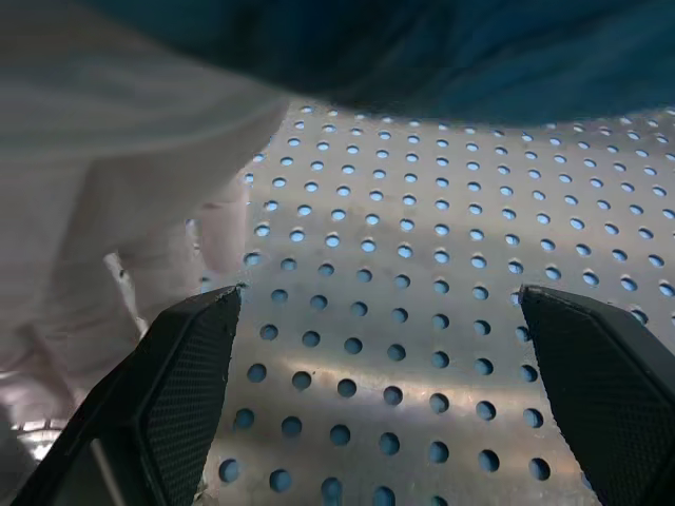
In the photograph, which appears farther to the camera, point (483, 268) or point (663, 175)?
point (663, 175)

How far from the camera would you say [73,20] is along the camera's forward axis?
0.205 feet

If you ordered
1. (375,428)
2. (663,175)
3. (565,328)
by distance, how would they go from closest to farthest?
(565,328)
(375,428)
(663,175)

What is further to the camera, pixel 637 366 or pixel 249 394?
pixel 249 394

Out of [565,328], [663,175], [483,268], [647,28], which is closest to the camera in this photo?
[647,28]

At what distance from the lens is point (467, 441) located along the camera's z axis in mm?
142

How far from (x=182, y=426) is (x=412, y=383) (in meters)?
0.104

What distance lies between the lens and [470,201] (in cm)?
22.1

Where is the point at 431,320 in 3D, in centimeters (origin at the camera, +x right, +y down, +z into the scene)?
(4.2, 2.8, 17.2)

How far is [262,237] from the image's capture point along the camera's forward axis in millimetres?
198

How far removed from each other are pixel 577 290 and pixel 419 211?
82 mm

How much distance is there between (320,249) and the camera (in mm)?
194

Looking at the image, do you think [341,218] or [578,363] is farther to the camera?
[341,218]

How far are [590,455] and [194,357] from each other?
0.074m

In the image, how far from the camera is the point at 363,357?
0.524 ft

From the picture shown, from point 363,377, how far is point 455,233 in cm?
9.0

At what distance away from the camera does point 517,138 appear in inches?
10.23

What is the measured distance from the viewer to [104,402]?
61 mm

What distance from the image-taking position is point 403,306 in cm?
17.6

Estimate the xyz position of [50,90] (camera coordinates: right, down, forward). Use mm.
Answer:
(-48, -28, 69)

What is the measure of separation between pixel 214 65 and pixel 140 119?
0.070 feet

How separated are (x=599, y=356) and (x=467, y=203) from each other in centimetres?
15.6

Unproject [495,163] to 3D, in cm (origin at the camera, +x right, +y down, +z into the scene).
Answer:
(9.6, -5.2, 24.3)
